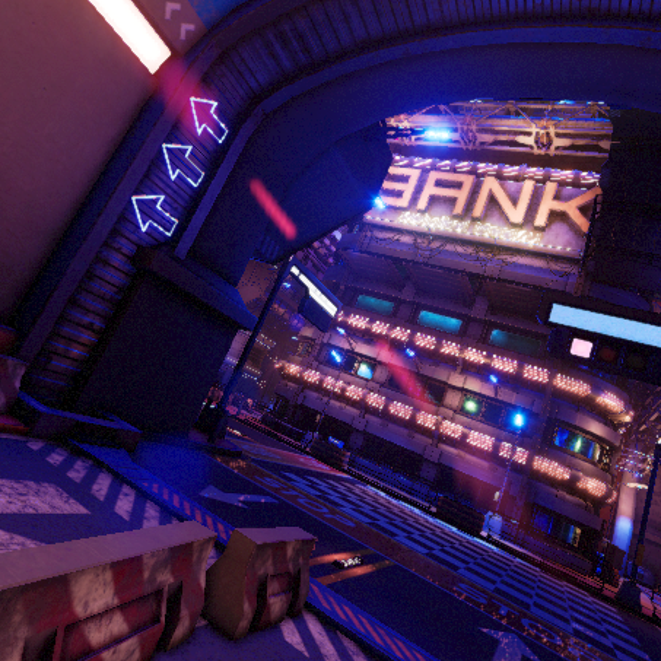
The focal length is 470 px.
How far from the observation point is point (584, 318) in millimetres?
11767

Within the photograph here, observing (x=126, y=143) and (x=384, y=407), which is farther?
(x=384, y=407)

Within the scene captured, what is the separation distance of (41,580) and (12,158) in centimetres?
855

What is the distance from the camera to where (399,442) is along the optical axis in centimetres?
3002

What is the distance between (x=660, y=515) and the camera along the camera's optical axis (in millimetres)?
41399

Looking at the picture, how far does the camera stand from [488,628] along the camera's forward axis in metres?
8.93

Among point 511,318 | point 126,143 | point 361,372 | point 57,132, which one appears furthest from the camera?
point 361,372

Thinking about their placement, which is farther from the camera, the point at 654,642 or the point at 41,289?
the point at 654,642

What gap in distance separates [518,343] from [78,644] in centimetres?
2985

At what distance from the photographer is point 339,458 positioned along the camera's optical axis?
2696 cm

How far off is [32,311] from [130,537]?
7.26 meters

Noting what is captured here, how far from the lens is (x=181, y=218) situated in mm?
11523

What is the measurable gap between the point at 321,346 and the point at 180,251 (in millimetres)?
23446

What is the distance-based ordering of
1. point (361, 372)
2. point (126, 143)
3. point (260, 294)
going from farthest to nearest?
point (260, 294) > point (361, 372) > point (126, 143)

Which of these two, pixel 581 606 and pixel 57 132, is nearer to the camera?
pixel 57 132

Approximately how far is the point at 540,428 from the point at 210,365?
68.6 feet

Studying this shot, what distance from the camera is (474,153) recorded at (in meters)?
36.7

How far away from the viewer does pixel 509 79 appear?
11.8 m

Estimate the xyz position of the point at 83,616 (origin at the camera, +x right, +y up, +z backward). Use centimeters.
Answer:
(-154, -176, -313)

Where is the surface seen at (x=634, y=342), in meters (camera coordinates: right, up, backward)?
(7.20, -0.22, -11.17)

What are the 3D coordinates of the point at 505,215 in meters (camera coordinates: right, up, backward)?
(11.67, 7.79, -30.44)

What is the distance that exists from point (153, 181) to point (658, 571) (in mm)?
48201

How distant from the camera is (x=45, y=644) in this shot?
2.89 metres
